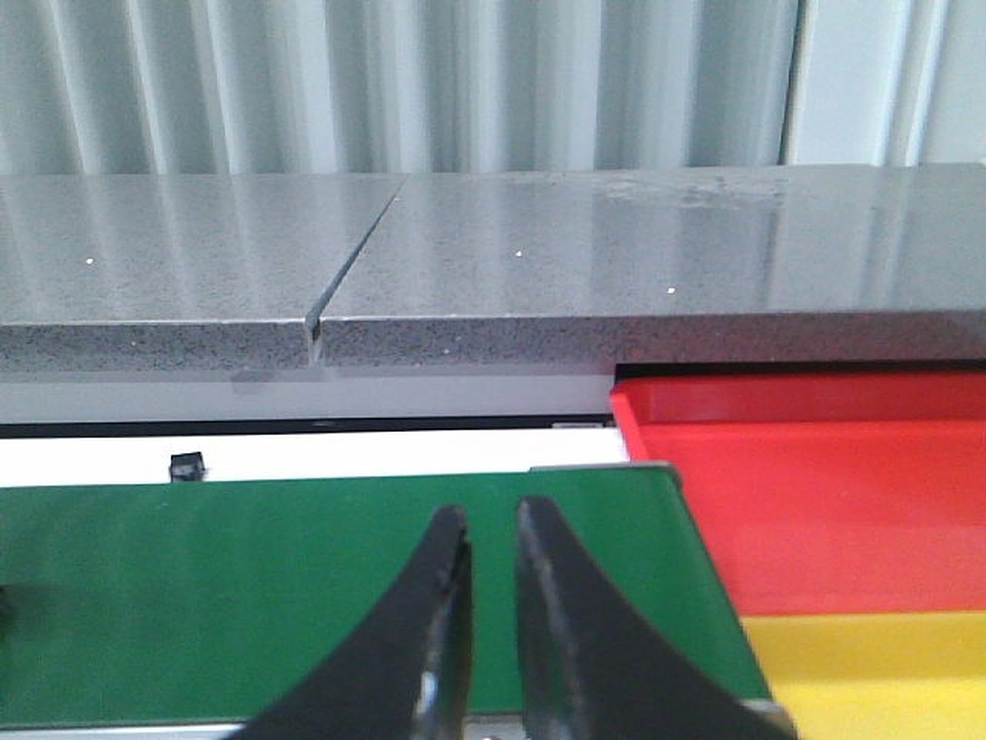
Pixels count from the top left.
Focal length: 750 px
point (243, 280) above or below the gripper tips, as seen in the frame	above
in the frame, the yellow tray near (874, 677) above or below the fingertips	below
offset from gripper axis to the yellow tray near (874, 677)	right 170 millimetres, then down 184 millimetres
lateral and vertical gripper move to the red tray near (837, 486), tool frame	right 220 millimetres, then down 178 millimetres
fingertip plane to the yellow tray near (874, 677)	167 millimetres
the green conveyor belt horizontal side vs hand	left
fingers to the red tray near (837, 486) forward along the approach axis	322 millimetres
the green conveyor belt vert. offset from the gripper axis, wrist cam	down 130 millimetres
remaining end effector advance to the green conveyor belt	155 millimetres
